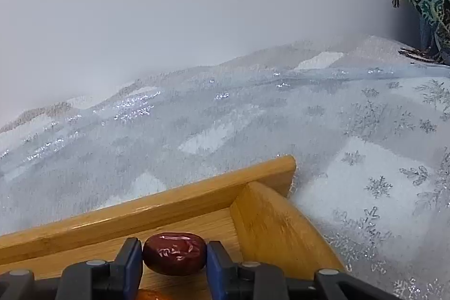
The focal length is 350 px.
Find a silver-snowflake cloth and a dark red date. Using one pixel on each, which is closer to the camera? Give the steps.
Silver-snowflake cloth: pixel (430, 189), depth ≈ 17.6 cm
Dark red date: pixel (169, 253), depth ≈ 13.0 cm
Compare the depths: 13.0 < 17.6
Closer: dark red date
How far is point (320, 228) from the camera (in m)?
0.182
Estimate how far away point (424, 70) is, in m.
0.289
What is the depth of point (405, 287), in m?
0.136
